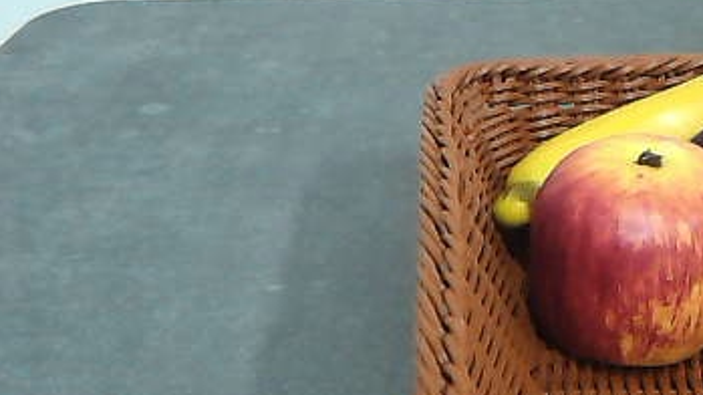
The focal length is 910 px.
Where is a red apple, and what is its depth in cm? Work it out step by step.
Position in the image: (639, 228)
Edge pixels: (633, 366), (643, 136)
Apparent span = √((643 − 633)² + (366 − 136)²) = 230 px
Real span ≈ 7.4 cm
Depth = focal length × real span / apparent span = 910 × 7.4 / 230 = 29.3 cm
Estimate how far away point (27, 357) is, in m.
0.33
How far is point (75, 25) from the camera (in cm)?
65.8
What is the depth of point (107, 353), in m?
0.33
